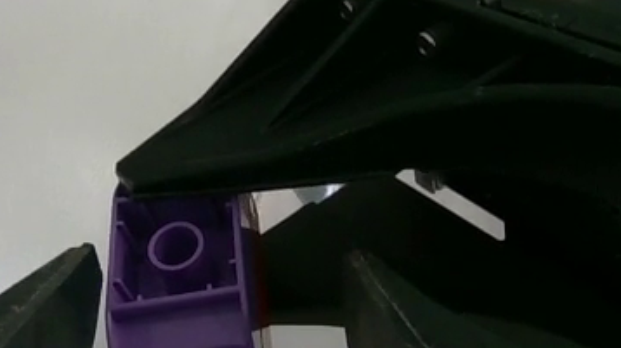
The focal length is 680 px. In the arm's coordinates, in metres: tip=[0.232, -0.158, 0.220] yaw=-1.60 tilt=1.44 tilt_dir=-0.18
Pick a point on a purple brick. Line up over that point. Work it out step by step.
Purple brick: pixel (184, 335)
Going straight down, the gripper lands at: (194, 271)
Gap right in the picture ≈ -0.003 m
Gap up in the picture ≈ -0.015 m
Picture right, in the arm's axes = (cos(yaw), sin(yaw)) = (cos(-1.60), sin(-1.60)) = (-0.029, -1.000)
Picture up, in the arm's axes = (-sin(yaw), cos(yaw)) = (1.000, -0.029)
Move = gap right × picture right + gap up × picture up = -0.003 × (-0.029, -1.000) + (-0.015) × (1.000, -0.029) = (-0.015, 0.003) m
Target = tip + move = (0.232, -0.158) + (-0.015, 0.003) = (0.217, -0.155) m
Length of the move = √((-0.015)² + 0.003²) = 0.015 m
Lined up before the move (within 0.02 m)? 0.015 < 0.02, so yes
